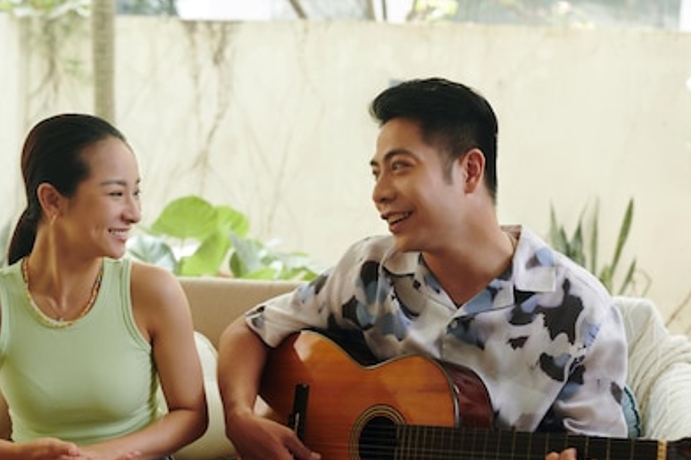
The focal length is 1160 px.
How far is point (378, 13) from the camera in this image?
546 centimetres

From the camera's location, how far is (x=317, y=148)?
5286 mm

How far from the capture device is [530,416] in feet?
6.56

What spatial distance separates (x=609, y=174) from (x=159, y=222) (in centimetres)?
204

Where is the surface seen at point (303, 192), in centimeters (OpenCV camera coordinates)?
(-19, -17, 531)

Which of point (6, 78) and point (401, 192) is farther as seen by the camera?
point (6, 78)

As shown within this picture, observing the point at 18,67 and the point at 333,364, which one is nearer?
the point at 333,364

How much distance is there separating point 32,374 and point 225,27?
3.54m

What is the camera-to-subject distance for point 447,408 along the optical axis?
1.90 metres

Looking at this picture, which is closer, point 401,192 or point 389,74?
point 401,192

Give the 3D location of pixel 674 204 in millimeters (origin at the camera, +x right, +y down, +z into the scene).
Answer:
(1399, -107, 4991)

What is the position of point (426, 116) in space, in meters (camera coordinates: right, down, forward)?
(0.15, -0.20, 2.11)

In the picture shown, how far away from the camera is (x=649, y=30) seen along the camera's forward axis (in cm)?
503

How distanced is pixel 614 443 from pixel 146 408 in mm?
856

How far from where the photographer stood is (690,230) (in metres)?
4.98

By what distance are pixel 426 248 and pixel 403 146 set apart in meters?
0.19

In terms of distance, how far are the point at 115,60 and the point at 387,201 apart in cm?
340

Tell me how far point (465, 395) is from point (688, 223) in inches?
131

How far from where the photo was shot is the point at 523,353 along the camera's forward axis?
6.62 ft

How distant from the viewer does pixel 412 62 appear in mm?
5187

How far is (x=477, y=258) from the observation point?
2.10 metres
